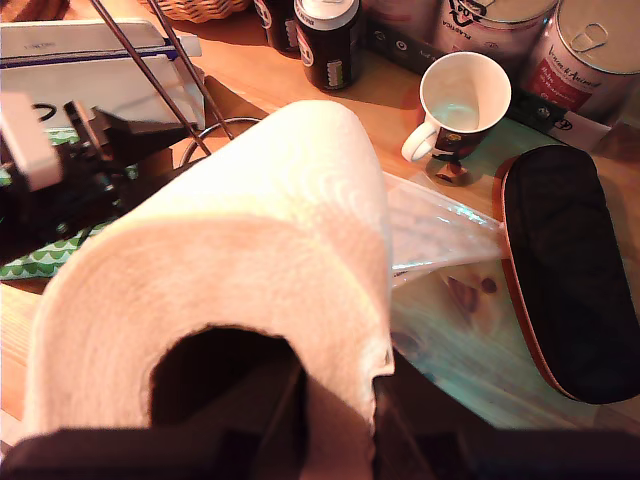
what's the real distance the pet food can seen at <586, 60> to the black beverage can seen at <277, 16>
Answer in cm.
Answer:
It's about 29.1 cm.
